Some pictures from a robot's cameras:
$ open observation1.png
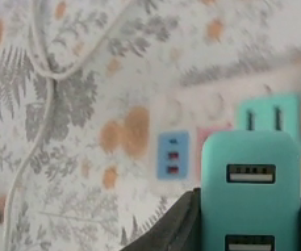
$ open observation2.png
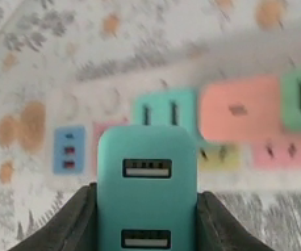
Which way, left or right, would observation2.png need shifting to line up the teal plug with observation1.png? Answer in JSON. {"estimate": "right"}
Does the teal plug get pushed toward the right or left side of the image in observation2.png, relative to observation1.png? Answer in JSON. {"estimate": "left"}
